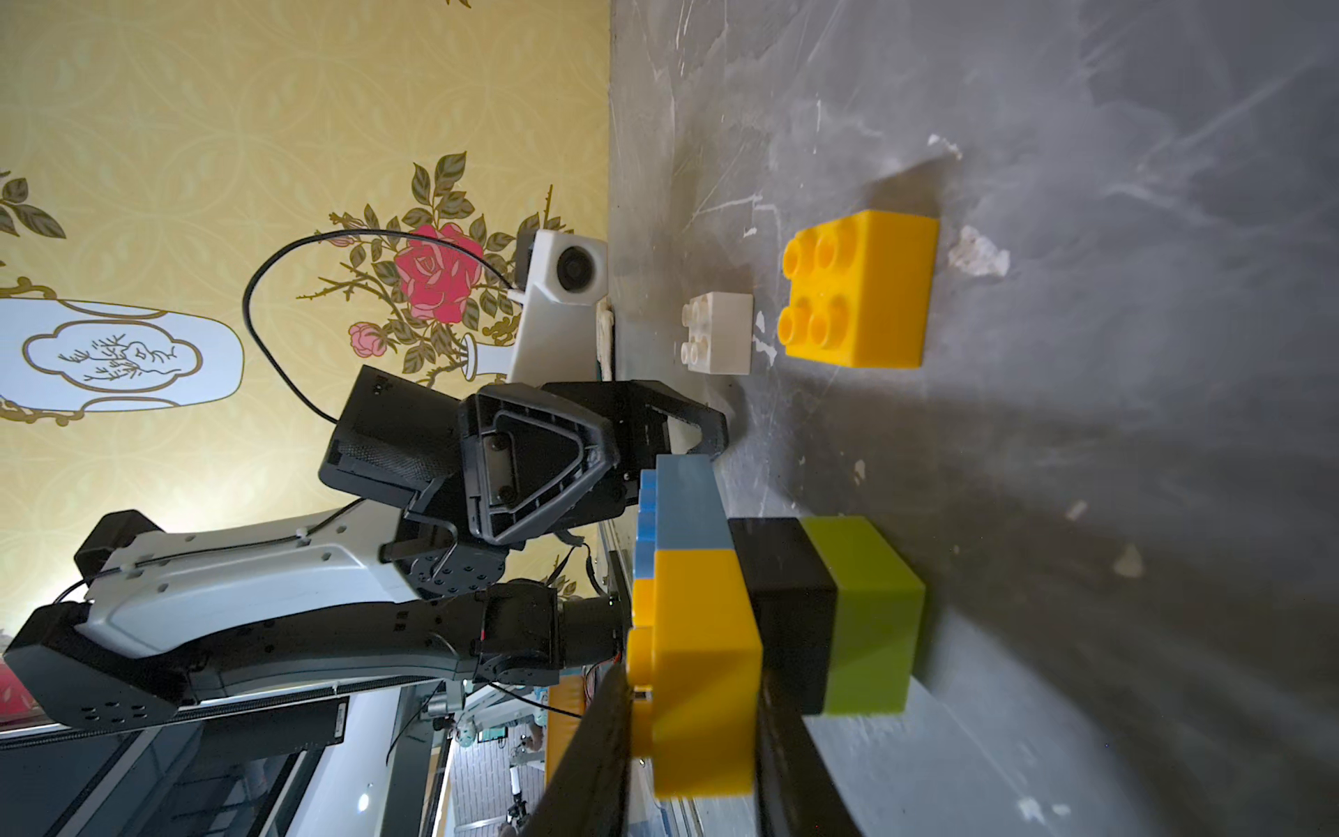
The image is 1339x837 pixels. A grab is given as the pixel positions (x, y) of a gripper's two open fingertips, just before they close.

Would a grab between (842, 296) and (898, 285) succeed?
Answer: No

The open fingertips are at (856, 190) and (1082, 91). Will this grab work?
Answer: No

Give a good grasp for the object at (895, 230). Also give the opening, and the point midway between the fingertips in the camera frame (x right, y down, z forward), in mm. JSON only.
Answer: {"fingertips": [[820, 407], [909, 123]], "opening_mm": 66, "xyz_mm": [43, -32, 118]}

